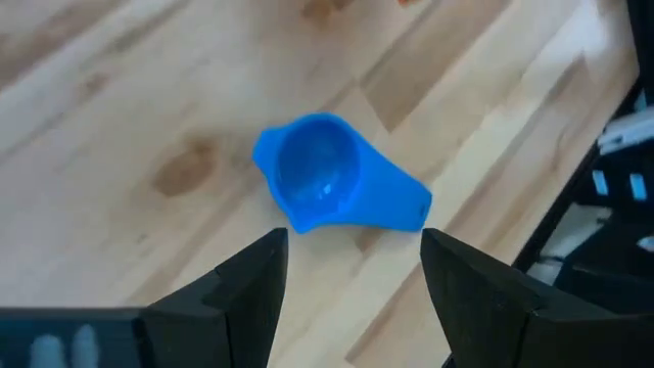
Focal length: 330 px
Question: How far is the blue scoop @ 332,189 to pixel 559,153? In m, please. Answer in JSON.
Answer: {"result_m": 0.256}

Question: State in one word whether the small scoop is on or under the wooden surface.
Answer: On

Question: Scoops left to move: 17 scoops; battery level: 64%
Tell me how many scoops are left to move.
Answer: There are 17 scoops left to move.

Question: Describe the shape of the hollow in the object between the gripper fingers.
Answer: Round, like a bowl

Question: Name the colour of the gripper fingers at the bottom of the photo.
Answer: Black

